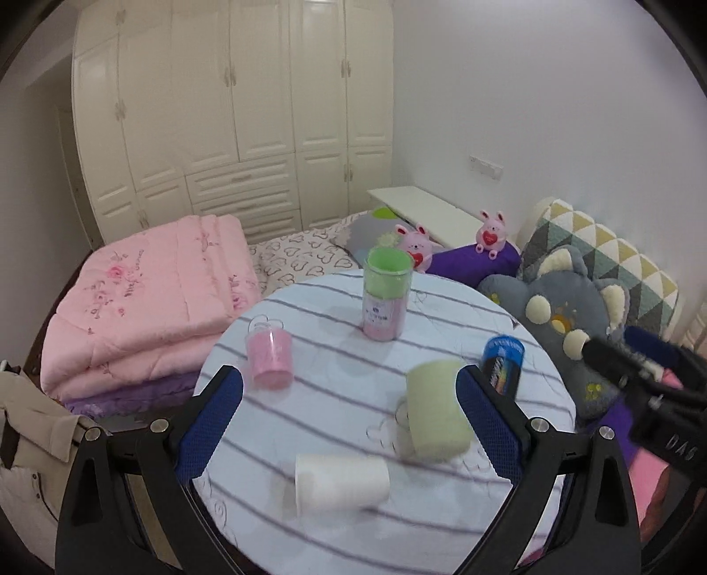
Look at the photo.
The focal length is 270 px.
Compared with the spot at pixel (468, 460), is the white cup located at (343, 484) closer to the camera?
yes
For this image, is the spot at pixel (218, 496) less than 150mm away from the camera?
no
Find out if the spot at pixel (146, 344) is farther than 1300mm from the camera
no
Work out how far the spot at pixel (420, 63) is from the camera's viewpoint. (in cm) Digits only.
128.9
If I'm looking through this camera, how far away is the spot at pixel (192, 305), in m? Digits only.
0.754
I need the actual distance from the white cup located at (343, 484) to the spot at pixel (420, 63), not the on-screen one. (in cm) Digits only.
205.7
